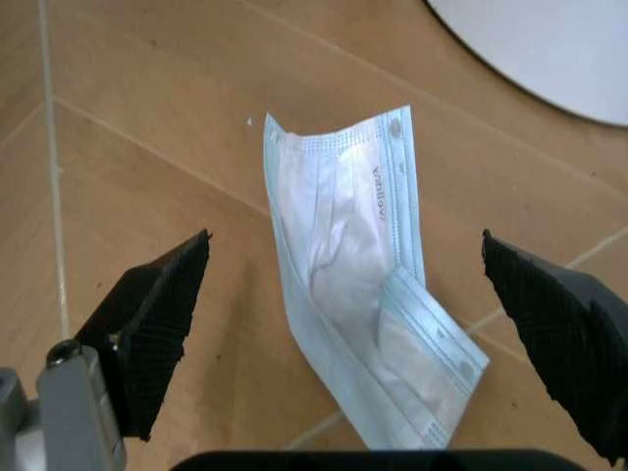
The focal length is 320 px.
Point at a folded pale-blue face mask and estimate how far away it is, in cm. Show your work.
Position in the image: (357, 295)
Edge pixels: (284, 304), (423, 260)
Size in the image = sqrt((423 - 284)^2 + (304 - 260)^2) = 146 px
Actual size ≈ 8.5 cm
Distance = focal length * actual size / size in the image = 320 * 8.5 / 146 = 18.6 cm
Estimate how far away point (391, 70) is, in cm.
27.9
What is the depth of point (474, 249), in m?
0.220
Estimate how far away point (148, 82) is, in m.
0.236
